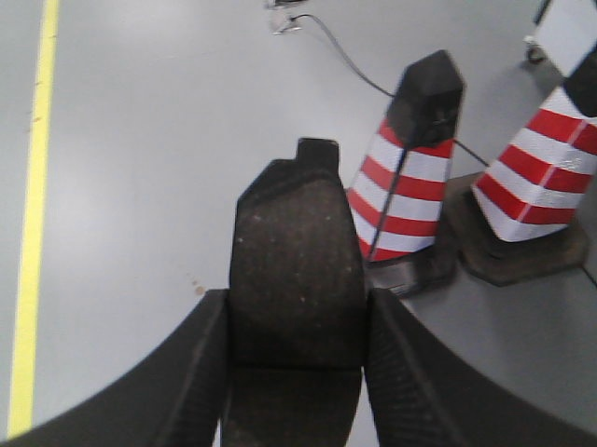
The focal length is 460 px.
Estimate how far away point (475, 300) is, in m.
1.25
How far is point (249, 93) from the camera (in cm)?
171.8
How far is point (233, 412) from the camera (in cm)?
12.8
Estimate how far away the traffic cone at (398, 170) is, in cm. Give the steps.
Physical size ~ 20.3 cm
Edge pixels: (360, 168), (449, 173)
Apparent size = sqrt((449 - 360)**2 + (173 - 168)**2) = 89 px
Depth = focal length * physical size / apparent size = 460 * 20.3 / 89 = 104.9 cm
